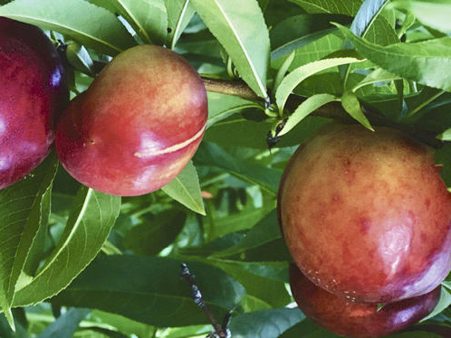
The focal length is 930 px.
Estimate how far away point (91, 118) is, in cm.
27.6
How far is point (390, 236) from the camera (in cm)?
28.3
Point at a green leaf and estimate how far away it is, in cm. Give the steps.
Position in the image: (151, 289)
Edges: (55, 296), (242, 295)
Apparent size = sqrt((242 - 55)^2 + (296 - 295)^2) = 187 px
Real size ≈ 8.7 cm
Depth = focal length * real size / apparent size = 930 * 8.7 / 187 = 43.3 cm
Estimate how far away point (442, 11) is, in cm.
27.1
